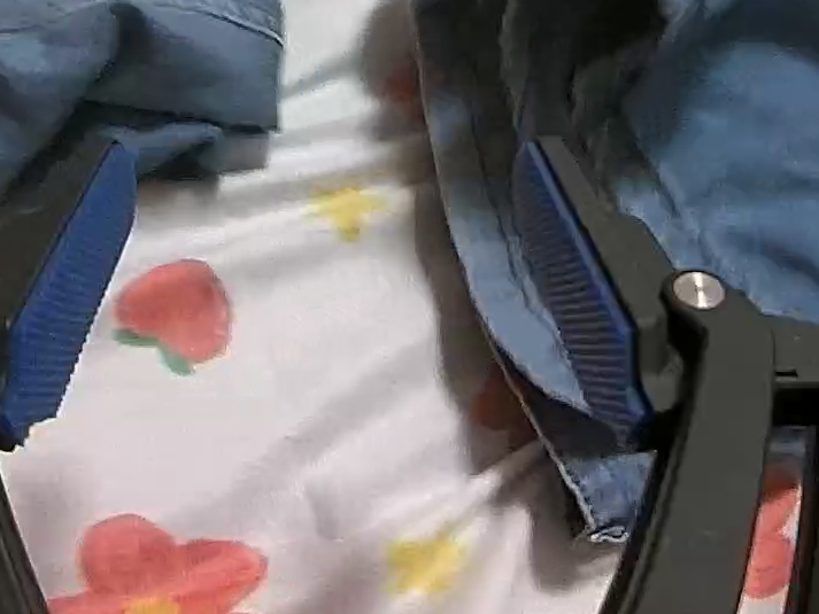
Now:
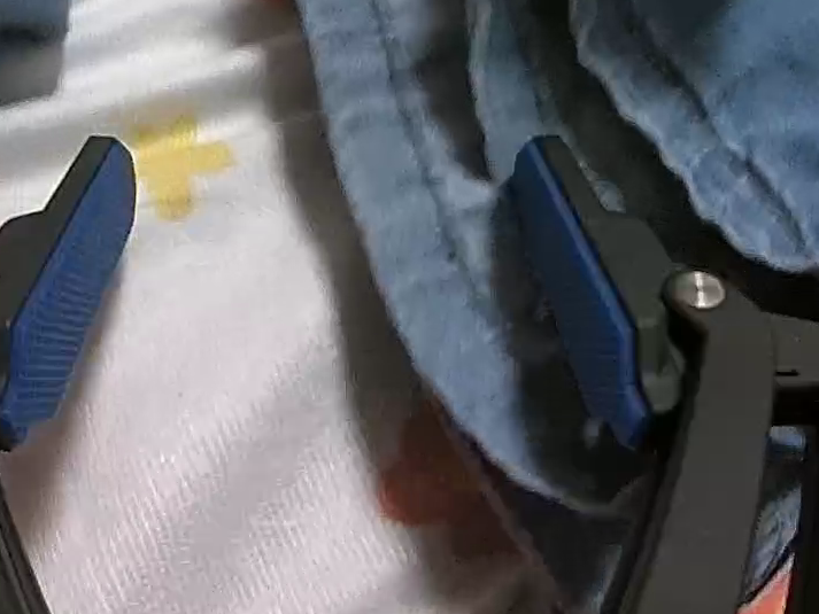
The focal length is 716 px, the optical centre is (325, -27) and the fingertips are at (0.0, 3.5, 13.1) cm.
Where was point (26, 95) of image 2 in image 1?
[248, 167]
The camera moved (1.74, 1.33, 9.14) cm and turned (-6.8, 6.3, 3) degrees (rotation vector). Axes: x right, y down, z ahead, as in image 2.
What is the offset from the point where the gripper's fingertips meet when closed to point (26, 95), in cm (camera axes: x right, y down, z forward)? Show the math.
In image 1: (248, 167)
Lens distortion: too large to triangulate
Estimated depth ≈ 14.8 cm
Right of the camera ≈ -6.6 cm
Down from the camera ≈ 2.7 cm
From the fingertips = (right, down, depth) - fingertips = (-6.6, 2.7, 14.8) - (0.0, 3.5, 13.1) = (-6.6, -0.8, 1.7) cm
Between the fingers? no
